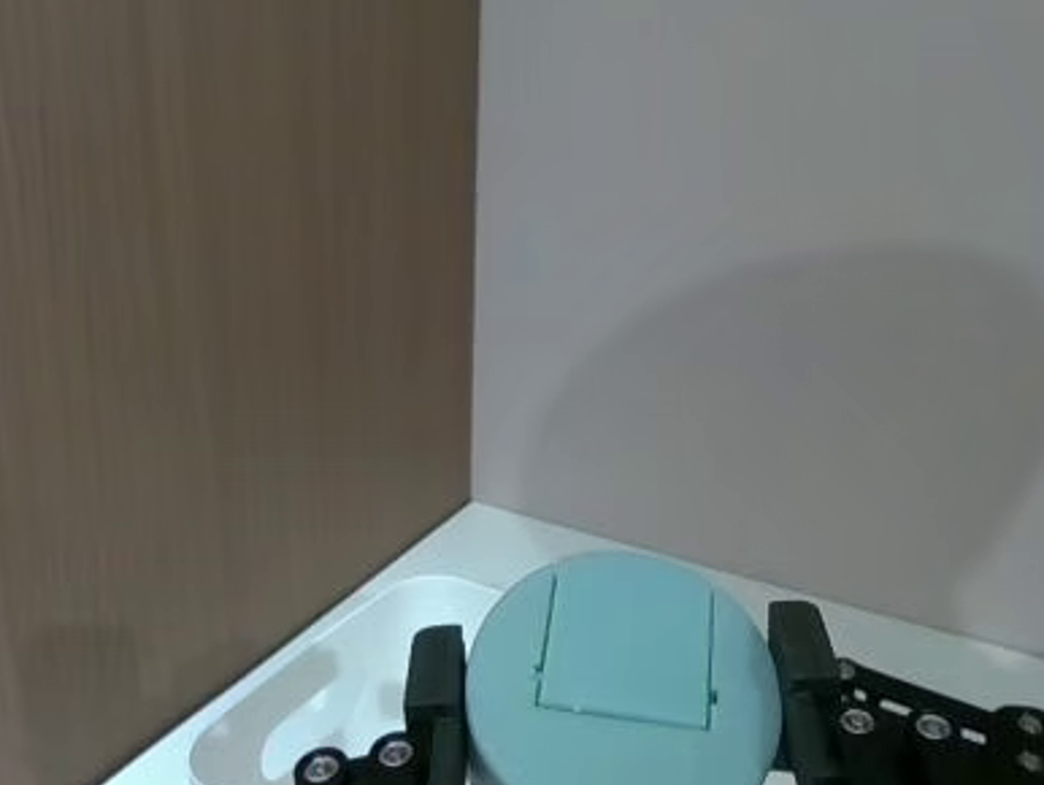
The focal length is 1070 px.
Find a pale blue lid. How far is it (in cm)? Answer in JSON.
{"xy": [620, 680], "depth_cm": 16.8}
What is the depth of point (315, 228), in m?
0.681
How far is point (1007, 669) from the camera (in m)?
0.733
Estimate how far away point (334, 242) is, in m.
0.701
